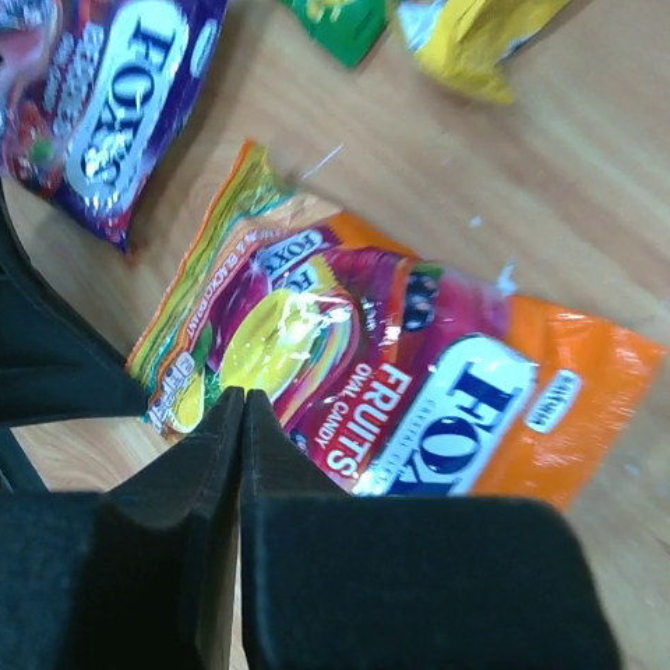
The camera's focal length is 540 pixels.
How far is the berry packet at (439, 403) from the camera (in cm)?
20.5
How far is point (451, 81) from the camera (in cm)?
19.2
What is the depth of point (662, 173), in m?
0.20
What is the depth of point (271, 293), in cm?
21.0
